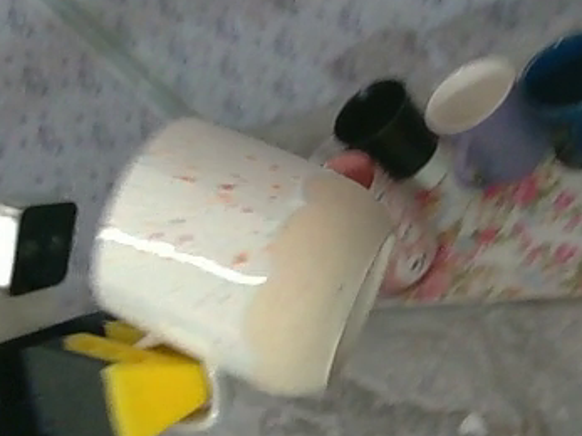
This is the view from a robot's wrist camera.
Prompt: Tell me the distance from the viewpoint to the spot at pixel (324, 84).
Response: 92.5 centimetres

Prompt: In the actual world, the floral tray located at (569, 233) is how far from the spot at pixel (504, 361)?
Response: 11.9 centimetres

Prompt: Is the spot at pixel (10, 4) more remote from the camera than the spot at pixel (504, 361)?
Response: yes

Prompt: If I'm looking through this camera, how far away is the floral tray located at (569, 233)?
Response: 55.1 centimetres

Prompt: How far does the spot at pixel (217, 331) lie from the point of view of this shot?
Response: 23.9 centimetres

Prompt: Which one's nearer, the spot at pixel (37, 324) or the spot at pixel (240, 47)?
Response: the spot at pixel (37, 324)

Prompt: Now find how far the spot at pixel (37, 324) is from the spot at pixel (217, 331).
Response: 11.3 centimetres

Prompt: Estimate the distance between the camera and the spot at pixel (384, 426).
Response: 56.8 centimetres

